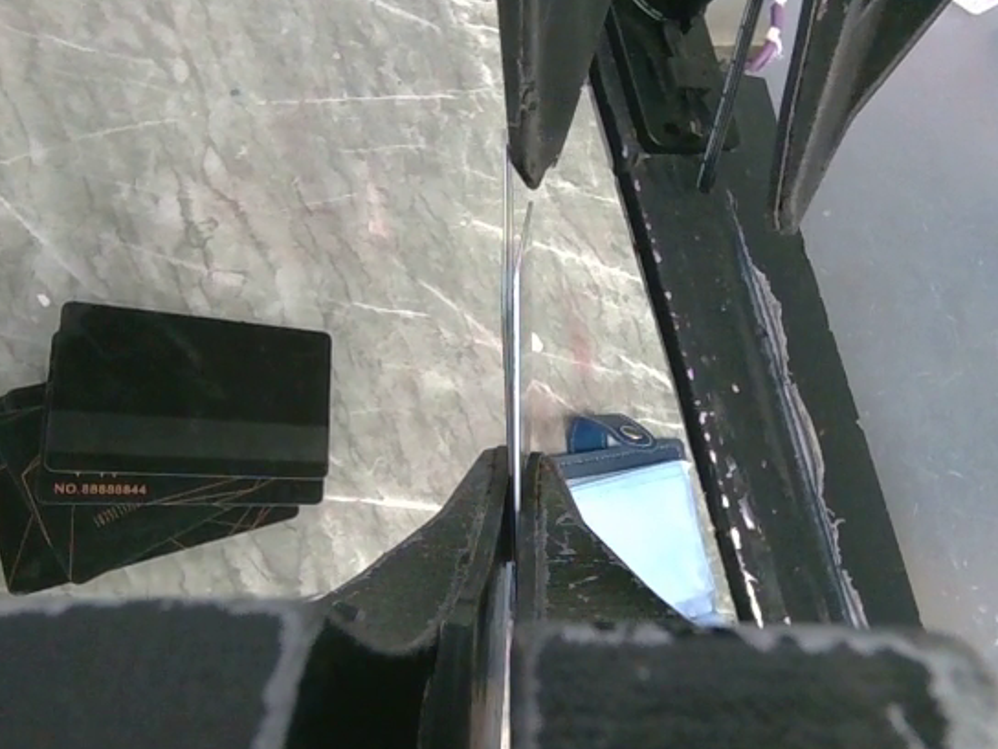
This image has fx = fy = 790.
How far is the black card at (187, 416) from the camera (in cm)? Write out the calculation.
Real size ≈ 5.3 cm
Edge pixels: (185, 475), (192, 317)
Apparent size = sqrt((192 - 185)^2 + (475 - 317)^2) = 158 px
Depth = focal length * real size / apparent size = 790 * 5.3 / 158 = 26.5 cm
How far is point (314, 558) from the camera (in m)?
0.28
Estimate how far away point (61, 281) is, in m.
0.26
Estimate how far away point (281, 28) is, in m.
0.32
